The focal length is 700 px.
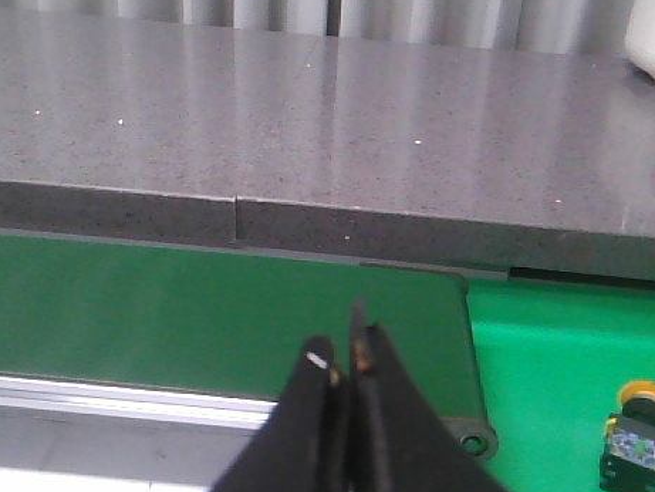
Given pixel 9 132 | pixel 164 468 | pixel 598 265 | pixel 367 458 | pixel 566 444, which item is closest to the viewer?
pixel 367 458

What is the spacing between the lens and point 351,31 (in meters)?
1.122

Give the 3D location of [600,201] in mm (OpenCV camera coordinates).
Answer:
(231, -38, 592)

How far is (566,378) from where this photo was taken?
531 mm

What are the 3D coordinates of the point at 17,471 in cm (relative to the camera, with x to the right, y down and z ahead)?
(-18.4, 13.3, 43.1)

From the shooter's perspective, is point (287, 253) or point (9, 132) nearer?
point (287, 253)

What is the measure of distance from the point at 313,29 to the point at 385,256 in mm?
669

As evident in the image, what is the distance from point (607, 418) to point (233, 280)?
0.276 metres

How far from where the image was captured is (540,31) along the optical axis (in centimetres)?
113.9

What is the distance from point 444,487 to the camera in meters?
0.073

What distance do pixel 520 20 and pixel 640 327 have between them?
2.342 ft

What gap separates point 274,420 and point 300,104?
72.0 centimetres

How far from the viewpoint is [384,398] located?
9.1 cm

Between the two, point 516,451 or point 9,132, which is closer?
point 516,451

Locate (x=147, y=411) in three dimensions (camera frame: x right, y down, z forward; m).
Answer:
(-0.100, 0.091, 0.399)

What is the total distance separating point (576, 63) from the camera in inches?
41.44

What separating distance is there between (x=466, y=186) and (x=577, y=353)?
161 mm

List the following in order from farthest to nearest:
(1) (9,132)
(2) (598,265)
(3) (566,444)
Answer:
1. (1) (9,132)
2. (2) (598,265)
3. (3) (566,444)

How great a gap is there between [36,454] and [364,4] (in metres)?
0.872

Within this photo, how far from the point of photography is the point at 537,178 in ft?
2.064

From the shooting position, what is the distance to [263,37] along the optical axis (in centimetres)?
108.0

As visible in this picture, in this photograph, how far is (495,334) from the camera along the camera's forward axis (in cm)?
57.3

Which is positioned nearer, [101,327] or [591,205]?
[101,327]
